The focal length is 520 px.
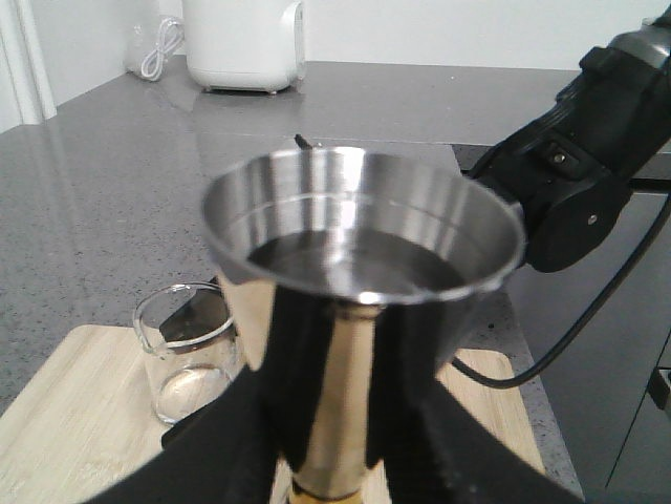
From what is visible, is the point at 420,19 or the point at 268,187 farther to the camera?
the point at 420,19

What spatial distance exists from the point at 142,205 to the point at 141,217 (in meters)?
0.029

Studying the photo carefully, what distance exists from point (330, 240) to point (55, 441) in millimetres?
230

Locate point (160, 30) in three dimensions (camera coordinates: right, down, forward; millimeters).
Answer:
(-320, -365, 953)

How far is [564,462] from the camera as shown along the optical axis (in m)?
0.275

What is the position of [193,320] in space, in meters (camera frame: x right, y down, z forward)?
(-0.073, 0.046, 0.264)

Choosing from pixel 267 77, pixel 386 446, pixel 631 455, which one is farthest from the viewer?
pixel 631 455

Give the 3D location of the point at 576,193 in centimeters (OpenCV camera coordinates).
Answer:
(12.2, -1.9, 26.4)

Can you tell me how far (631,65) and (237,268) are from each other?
10.57 inches

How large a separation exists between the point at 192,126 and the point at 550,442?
0.624 metres

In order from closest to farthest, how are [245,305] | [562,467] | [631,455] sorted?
[245,305], [562,467], [631,455]

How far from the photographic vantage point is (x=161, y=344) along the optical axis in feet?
0.800

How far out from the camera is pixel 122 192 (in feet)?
1.787

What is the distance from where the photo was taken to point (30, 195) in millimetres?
532

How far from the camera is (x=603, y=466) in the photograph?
1.059m

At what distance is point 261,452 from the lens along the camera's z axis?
0.252 feet

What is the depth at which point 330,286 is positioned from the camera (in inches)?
3.57

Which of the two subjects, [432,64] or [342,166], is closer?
[342,166]

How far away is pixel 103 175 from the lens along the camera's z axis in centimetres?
58.1

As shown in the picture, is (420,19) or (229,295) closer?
(229,295)

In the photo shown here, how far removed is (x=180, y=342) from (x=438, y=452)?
19.8cm

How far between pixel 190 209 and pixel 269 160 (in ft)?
1.473

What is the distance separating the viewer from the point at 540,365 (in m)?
0.307
